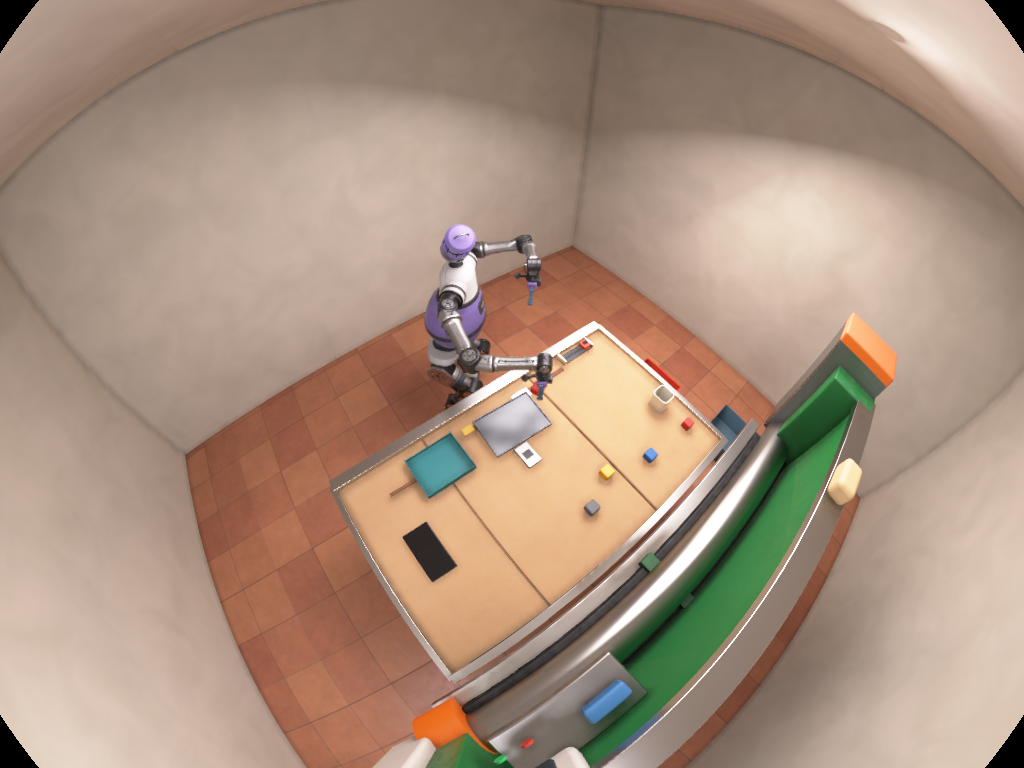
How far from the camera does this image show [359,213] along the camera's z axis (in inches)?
88.02

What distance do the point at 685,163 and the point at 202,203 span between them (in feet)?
11.17

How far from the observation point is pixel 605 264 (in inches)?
148.03

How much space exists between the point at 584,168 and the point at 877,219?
271.4 cm

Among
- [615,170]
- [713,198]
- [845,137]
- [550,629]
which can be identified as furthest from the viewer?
[615,170]

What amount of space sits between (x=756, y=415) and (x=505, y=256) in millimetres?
2793

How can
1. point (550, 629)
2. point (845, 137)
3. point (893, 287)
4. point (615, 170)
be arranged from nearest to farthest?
point (550, 629) < point (845, 137) < point (893, 287) < point (615, 170)

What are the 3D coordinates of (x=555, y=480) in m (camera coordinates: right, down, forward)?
(0.196, 0.436, 1.613)

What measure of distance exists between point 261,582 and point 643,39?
490.7 cm

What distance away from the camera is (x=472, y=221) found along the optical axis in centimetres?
293.5

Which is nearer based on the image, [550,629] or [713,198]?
[550,629]

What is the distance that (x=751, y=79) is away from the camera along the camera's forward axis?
148.0cm

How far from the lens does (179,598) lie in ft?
4.30

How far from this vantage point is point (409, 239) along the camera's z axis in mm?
2669

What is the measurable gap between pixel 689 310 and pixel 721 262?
2.094ft

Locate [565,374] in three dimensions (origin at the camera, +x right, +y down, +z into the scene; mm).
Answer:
(288, -51, 1964)

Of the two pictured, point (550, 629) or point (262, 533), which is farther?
point (262, 533)

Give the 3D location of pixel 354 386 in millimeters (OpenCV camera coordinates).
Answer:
(-1287, 20, 2816)

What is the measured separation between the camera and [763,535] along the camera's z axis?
1019mm

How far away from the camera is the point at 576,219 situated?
3731mm

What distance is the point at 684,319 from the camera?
3250 mm

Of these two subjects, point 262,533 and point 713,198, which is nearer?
point 262,533

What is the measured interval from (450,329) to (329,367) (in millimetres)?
1821
